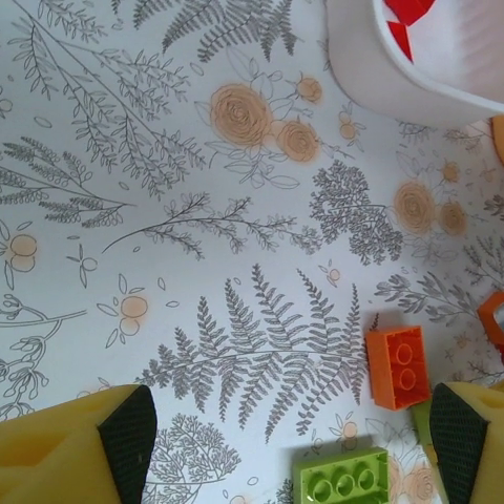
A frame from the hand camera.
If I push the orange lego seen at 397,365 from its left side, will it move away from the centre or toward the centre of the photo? away from the centre
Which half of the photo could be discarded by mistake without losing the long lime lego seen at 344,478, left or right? left
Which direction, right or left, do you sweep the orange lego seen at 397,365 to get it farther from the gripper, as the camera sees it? right
